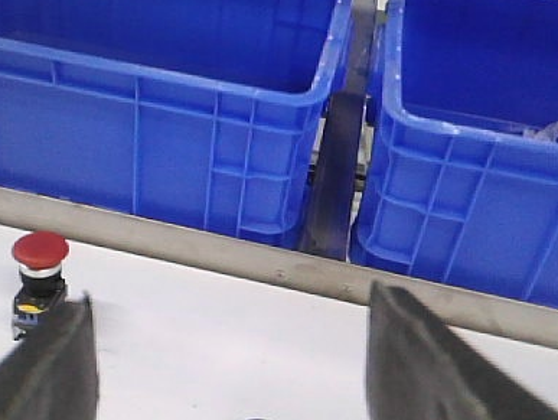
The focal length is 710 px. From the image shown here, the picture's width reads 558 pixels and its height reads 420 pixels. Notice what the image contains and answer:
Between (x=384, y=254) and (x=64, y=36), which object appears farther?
(x=64, y=36)

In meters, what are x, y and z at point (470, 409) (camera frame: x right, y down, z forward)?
(0.021, 0.021, 0.082)

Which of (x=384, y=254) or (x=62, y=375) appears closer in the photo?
(x=62, y=375)

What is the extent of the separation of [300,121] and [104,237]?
21.6 centimetres

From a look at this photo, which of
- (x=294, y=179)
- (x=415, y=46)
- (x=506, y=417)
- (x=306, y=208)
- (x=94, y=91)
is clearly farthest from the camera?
(x=415, y=46)

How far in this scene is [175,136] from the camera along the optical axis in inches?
22.00

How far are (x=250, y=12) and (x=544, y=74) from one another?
0.325m

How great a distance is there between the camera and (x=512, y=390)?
0.087 metres

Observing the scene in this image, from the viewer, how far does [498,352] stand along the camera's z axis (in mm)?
585

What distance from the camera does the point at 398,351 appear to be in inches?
3.94

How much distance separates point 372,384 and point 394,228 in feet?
1.539

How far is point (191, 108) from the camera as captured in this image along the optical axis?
538 mm

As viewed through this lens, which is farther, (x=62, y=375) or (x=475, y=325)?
(x=475, y=325)

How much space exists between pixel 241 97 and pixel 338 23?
0.154 meters

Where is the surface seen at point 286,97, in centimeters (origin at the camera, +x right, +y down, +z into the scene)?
(0.5, -8.2, 51.7)

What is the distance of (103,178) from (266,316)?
181 mm

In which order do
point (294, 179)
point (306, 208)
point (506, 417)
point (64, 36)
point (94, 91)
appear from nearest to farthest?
point (506, 417), point (94, 91), point (294, 179), point (306, 208), point (64, 36)

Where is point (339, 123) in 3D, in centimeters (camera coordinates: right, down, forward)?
(6.5, -9.2, 76.1)

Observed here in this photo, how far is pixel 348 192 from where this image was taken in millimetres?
668

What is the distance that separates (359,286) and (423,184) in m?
0.110

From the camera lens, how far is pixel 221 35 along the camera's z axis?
821 millimetres

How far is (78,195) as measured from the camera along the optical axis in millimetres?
622

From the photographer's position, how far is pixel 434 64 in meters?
0.796
